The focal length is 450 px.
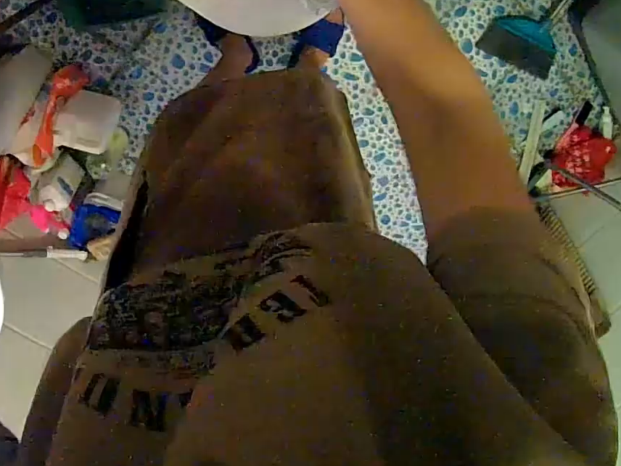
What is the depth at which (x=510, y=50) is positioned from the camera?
1.20 m

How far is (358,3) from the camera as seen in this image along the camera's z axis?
0.31m

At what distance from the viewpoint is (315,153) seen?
0.61 metres

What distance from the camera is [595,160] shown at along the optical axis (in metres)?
1.41

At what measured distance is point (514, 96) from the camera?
4.339 ft

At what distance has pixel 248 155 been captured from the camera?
0.60 m

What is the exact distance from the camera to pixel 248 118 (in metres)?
0.65

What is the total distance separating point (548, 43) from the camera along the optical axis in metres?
1.20

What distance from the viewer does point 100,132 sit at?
1.07 meters

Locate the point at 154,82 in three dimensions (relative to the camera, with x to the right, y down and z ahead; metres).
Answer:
(-0.429, -0.422, 1.147)
